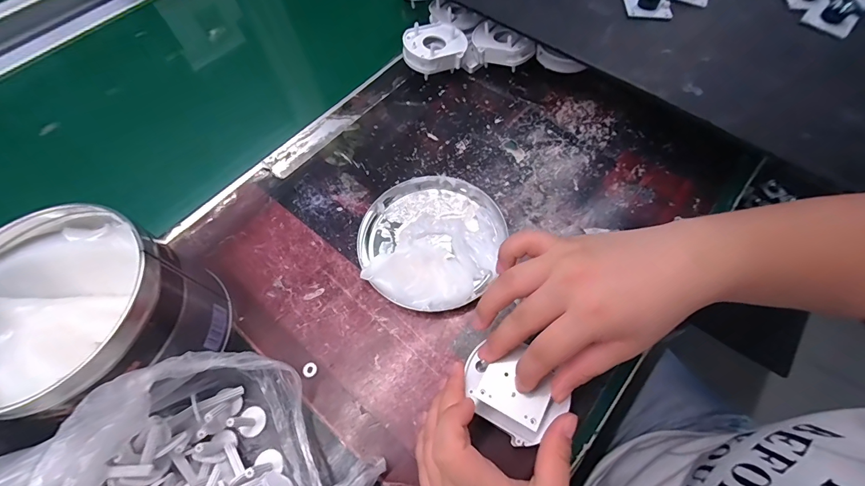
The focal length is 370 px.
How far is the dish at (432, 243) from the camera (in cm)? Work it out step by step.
Endpoints: (357, 234), (509, 233)
Real size ≈ 13.2 cm
Size in pixels = √((509 - 357)² + (234 - 233)²) = 152 px
Distance from the camera = focal length × real size / size in pixels = 370 × 13.2 / 152 = 32.1 cm
